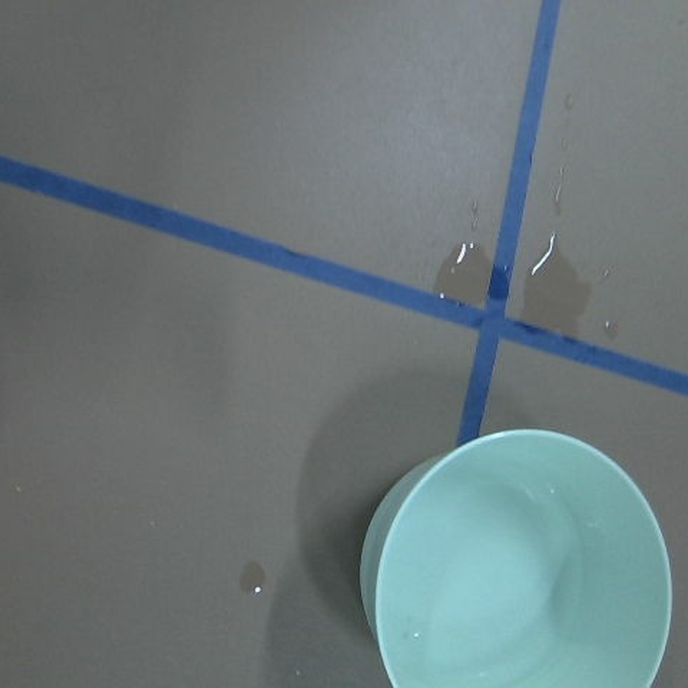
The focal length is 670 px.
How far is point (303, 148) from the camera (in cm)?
28.7
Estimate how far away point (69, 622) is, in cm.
25.0
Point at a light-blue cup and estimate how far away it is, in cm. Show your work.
Pixel: (515, 566)
Edges: (361, 559), (667, 559)
Apparent size = 667 - 361 = 306 px
Actual size: about 11.7 cm
Distance from the camera = focal length * actual size / apparent size = 670 * 11.7 / 306 = 25.6 cm
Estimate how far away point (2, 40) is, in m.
0.265
